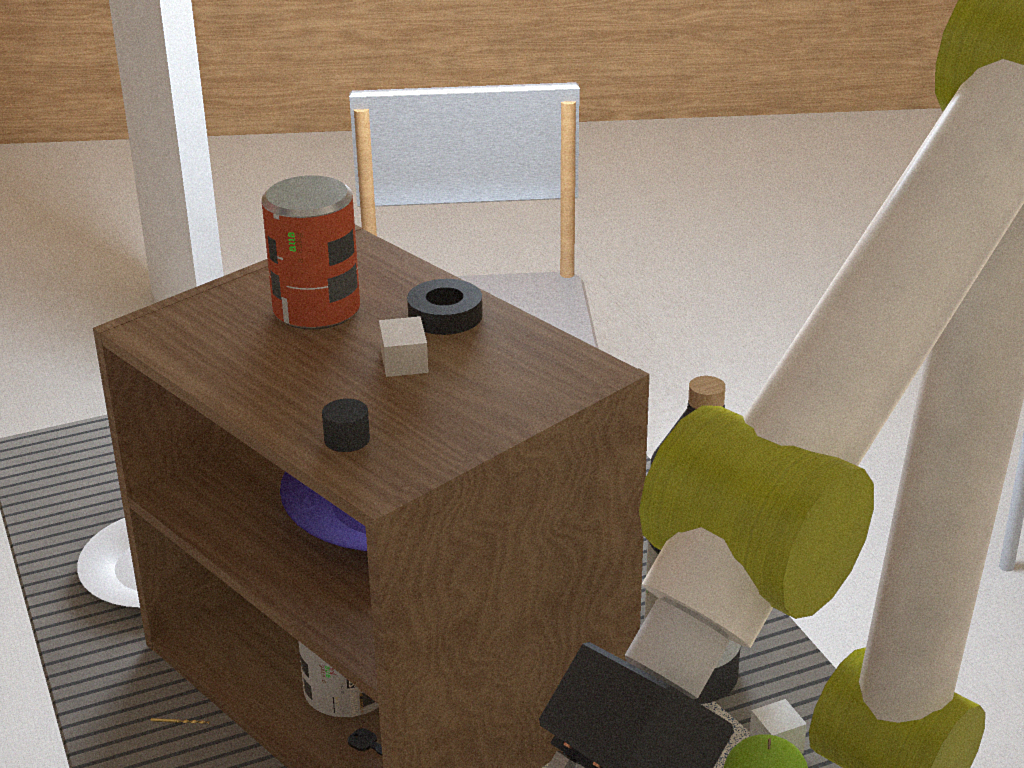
### I'd like the distance from the camera to the cube located at (779,723).
A. 18 feet
B. 5 feet
C. 2 feet
D. 9 feet
B

### distance from camera to the can located at (311,251)?
A. 3 feet
B. 4 feet
C. 1 foot
D. 2 feet
B

### what depth is the block located at (403,346) at
A. 2 feet
B. 8 feet
C. 15 feet
D. 4 feet
D

